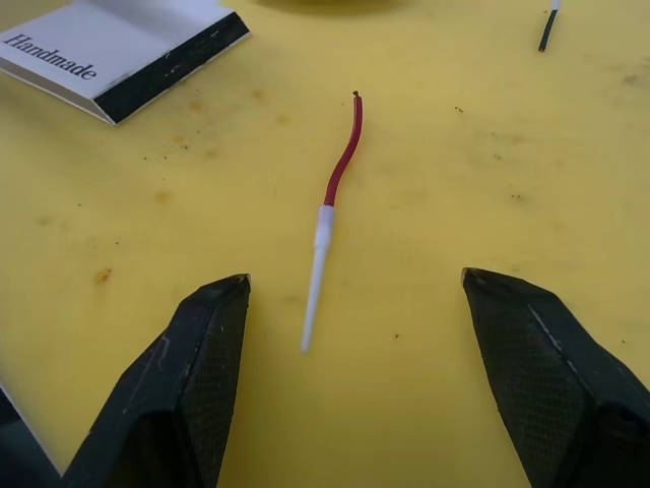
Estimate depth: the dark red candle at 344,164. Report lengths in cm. 13.4cm.
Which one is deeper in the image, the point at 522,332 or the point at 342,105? The point at 342,105.
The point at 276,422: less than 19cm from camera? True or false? True.
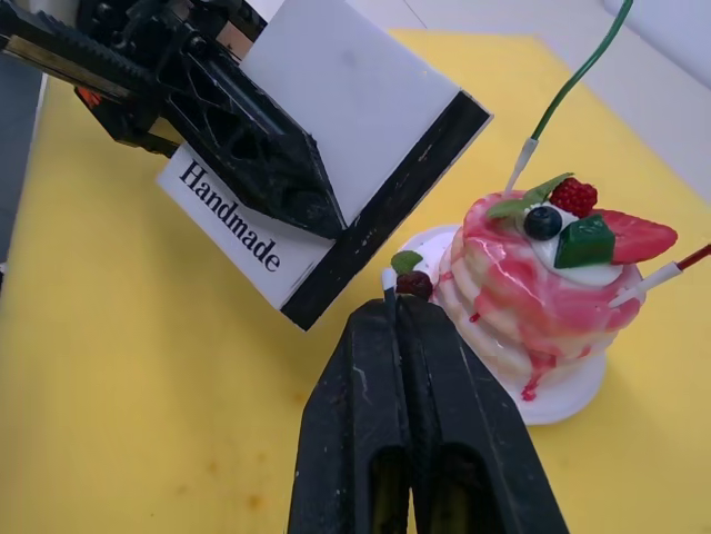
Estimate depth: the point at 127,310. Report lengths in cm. 19.8cm.
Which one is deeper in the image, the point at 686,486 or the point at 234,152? The point at 686,486.
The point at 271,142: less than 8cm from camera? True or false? False.
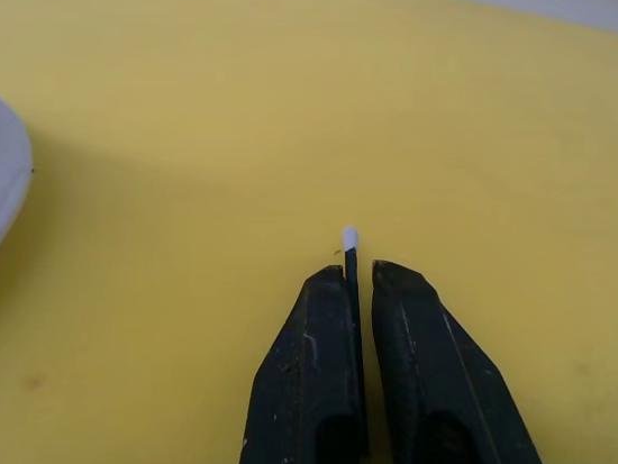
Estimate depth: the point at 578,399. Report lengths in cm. 8.5cm.
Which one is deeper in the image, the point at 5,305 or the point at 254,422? The point at 5,305.
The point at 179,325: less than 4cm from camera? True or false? False.
